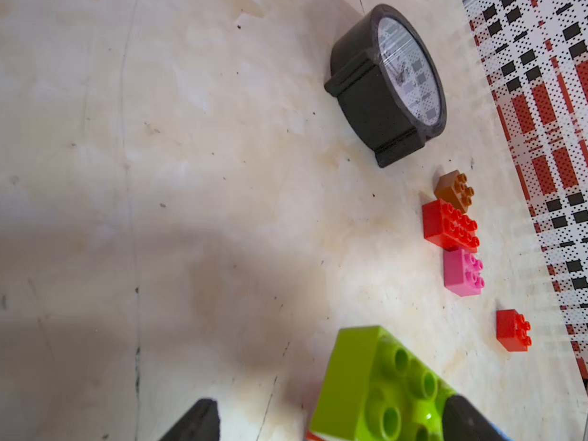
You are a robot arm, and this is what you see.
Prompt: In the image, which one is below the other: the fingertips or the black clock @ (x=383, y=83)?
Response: the fingertips

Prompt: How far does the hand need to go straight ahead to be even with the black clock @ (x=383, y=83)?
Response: 7.1 inches

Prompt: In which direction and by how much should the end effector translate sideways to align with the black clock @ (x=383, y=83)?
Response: 1.5 inches to the right

